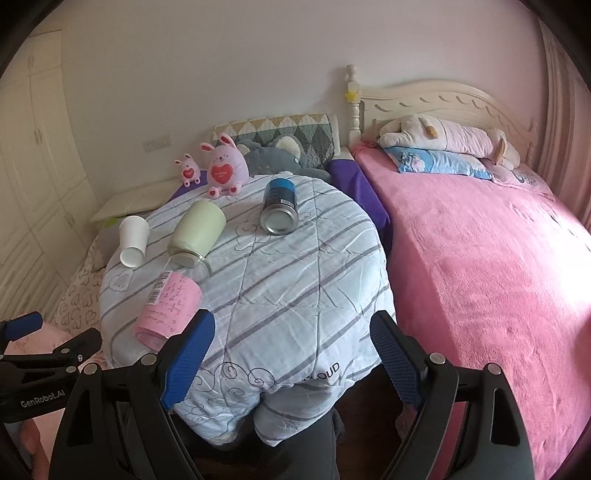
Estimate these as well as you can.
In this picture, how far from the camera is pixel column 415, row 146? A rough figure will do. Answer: About 0.96m
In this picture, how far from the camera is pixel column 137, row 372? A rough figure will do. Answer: About 0.06m
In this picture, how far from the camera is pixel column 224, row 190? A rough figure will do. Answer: About 0.57m
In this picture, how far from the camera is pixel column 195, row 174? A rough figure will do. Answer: About 1.03m
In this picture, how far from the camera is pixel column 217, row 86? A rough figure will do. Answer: About 1.05m
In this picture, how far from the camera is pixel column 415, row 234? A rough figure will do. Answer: About 0.61m
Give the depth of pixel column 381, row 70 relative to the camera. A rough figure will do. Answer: About 0.92m
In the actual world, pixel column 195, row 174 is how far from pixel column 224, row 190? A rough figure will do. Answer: About 0.60m
